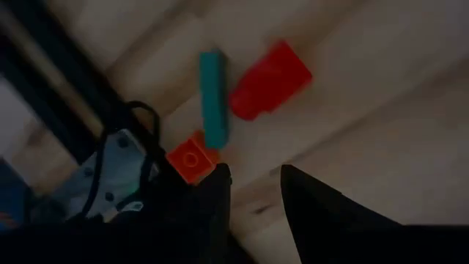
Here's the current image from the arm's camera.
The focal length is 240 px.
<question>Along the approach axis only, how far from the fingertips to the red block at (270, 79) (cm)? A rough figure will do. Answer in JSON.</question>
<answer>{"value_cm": 6}</answer>
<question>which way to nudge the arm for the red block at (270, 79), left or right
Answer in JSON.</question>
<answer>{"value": "right"}</answer>
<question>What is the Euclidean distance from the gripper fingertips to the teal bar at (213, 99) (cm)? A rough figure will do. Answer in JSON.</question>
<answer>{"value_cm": 9}</answer>
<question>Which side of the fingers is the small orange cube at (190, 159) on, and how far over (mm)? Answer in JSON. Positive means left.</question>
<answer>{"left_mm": 49}</answer>
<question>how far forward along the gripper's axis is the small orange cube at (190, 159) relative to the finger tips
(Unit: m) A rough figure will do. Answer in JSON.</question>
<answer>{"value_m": 0.08}</answer>
